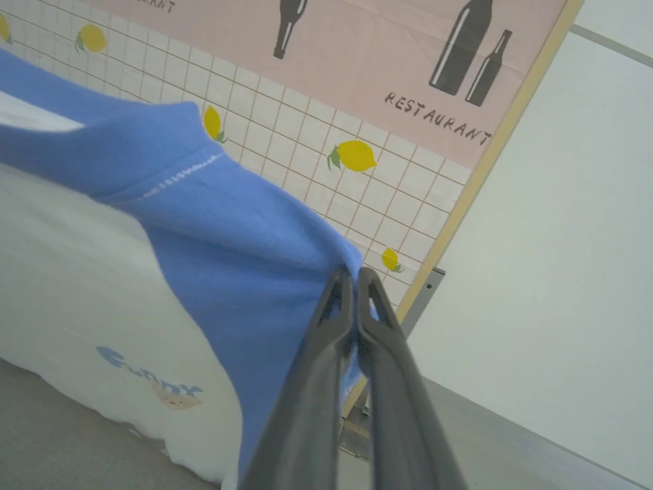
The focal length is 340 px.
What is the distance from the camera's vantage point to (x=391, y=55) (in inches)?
19.50

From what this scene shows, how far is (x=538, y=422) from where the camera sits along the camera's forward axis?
2.584ft

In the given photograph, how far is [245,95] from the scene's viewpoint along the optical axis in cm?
57.4

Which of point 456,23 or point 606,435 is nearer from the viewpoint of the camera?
point 456,23

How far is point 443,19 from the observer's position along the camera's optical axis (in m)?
0.464

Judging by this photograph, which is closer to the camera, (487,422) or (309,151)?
(309,151)

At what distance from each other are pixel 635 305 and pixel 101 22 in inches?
46.22

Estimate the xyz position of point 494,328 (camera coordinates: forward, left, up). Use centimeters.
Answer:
(74.6, -38.4, -19.1)

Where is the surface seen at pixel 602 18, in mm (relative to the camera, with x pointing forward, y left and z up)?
(526, -468, 386)

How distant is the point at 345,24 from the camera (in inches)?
19.66

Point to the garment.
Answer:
[41,238]

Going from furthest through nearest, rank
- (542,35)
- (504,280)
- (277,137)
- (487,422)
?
1. (487,422)
2. (504,280)
3. (277,137)
4. (542,35)

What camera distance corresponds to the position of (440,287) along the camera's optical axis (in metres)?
0.754

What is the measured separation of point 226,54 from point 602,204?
740 millimetres

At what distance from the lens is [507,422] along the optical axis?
2.664 ft

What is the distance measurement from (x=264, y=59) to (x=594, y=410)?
101.8 centimetres

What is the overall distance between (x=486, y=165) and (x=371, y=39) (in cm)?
25.8

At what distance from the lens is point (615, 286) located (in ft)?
2.123
